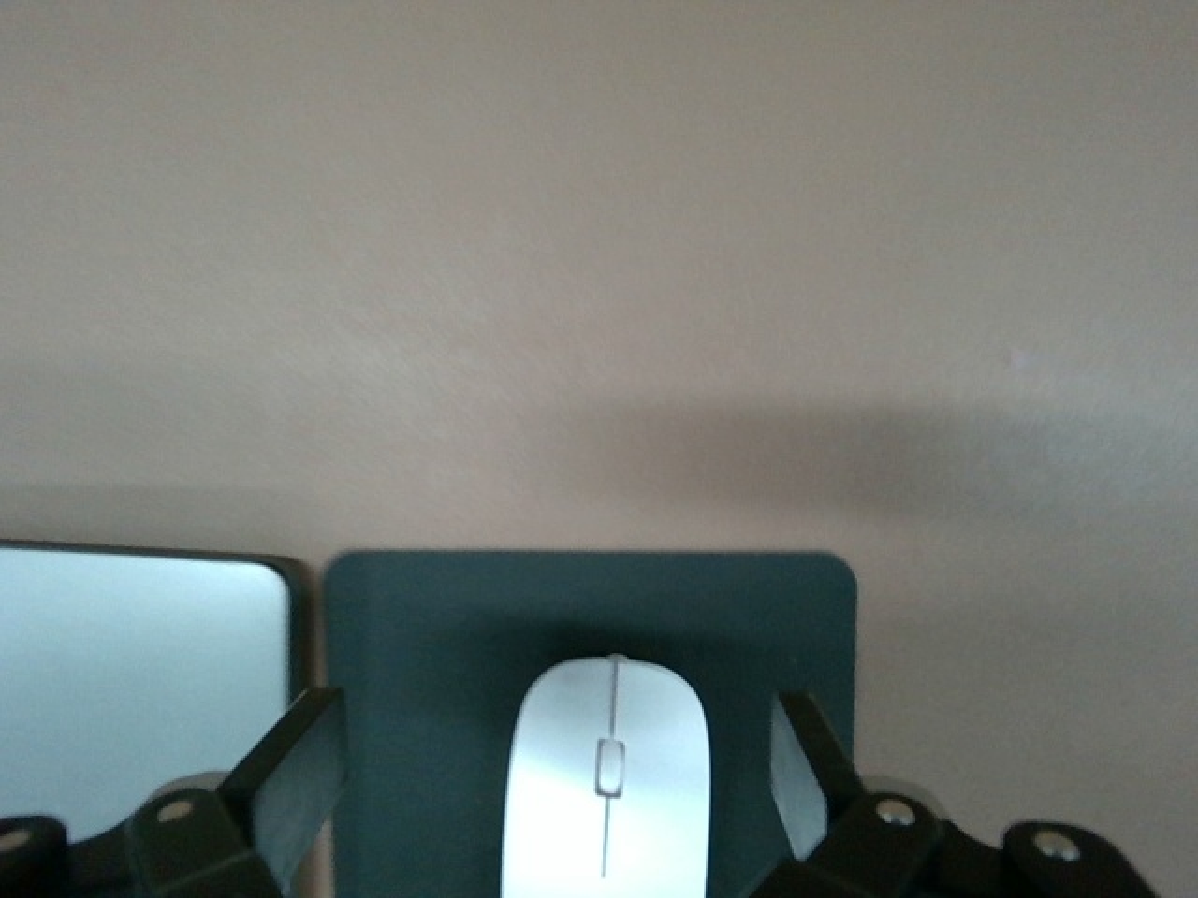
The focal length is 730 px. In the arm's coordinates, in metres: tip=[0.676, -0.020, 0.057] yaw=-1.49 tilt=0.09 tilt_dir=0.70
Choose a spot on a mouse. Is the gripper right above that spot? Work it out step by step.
Mouse: pixel (609, 766)
Where the gripper would land: (577, 670)
Offset right in the image ≈ 0.009 m
Offset up in the image ≈ -0.026 m
Image right, in the arm's axes = (cos(yaw), sin(yaw)) = (cos(-1.49), sin(-1.49)) = (0.081, -0.997)
Image up, in the arm's axes = (-sin(yaw), cos(yaw)) = (0.997, 0.081)
Move = offset right × image right + offset up × image up = 0.009 × (0.081, -0.997) + (-0.026) × (0.997, 0.081) = (-0.025, -0.011) m
Target = tip + move = (0.676, -0.020) + (-0.025, -0.011) = (0.651, -0.031) m
Length of the move = √((-0.025)² + (-0.011)²) = 0.027 m
Lined up (within 0.02 m)? 0.027 ≥ 0.02, so no
